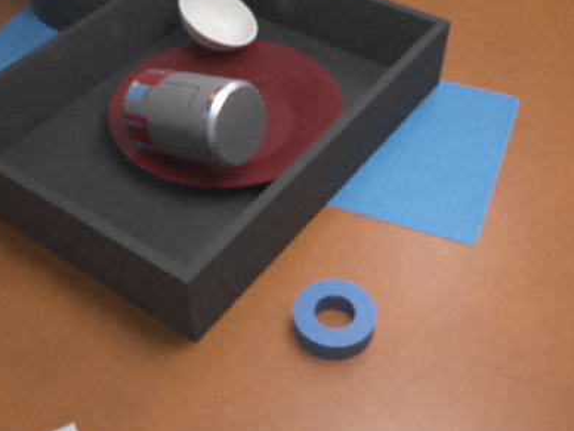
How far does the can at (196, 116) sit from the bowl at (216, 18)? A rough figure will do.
~0.24 m
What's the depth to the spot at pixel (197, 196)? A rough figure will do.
~0.68 m
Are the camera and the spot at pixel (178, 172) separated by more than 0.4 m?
Yes
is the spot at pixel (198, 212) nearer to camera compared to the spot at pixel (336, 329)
No
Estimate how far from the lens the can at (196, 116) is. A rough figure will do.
~0.62 m
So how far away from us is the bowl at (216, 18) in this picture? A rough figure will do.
~0.82 m
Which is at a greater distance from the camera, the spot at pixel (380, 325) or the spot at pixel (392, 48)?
The spot at pixel (392, 48)
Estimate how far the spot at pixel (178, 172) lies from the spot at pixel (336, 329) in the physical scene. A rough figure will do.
~0.22 m
